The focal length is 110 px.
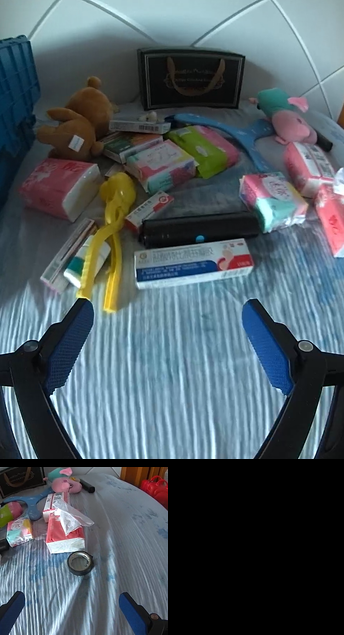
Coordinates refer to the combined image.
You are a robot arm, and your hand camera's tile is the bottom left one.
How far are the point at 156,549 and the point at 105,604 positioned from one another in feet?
0.767

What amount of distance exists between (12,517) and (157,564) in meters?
0.504

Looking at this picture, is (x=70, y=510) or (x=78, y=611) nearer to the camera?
(x=78, y=611)

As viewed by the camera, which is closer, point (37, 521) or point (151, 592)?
point (151, 592)

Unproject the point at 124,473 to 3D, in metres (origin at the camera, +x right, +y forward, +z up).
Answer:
(0.325, 0.682, 0.592)

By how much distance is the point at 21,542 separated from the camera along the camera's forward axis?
0.287m

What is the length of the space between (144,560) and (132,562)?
4.2 centimetres

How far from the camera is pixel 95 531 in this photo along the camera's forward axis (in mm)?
329

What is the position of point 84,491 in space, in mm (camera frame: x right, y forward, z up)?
(11, 492, 290)

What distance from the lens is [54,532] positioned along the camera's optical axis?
251 mm

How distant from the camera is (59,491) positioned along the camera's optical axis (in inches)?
16.90

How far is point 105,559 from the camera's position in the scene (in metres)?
0.271

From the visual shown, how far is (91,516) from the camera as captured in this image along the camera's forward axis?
370 millimetres

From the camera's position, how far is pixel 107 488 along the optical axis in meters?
0.530

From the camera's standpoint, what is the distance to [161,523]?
38.3 cm

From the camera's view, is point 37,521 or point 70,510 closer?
point 70,510

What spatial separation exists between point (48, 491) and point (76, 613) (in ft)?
1.681
